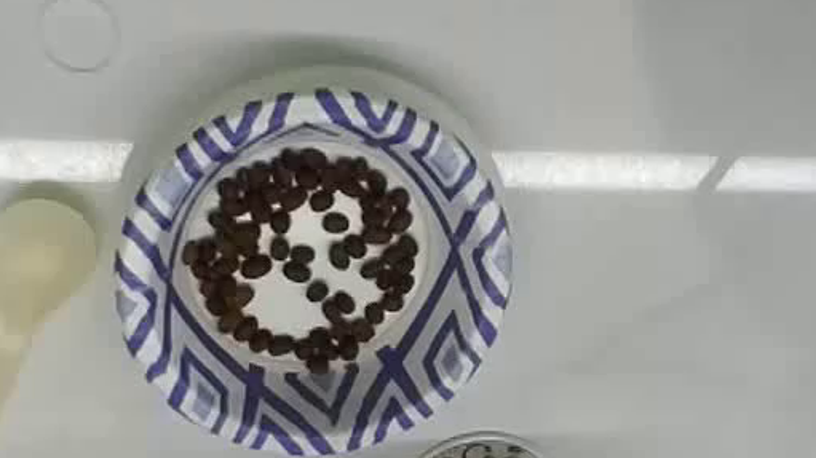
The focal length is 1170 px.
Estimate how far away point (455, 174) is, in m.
0.442
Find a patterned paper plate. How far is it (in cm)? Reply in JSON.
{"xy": [253, 398], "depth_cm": 47.0}
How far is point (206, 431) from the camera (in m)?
0.506
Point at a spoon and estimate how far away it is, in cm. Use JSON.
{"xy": [39, 238], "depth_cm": 44.6}
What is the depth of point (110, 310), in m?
0.469
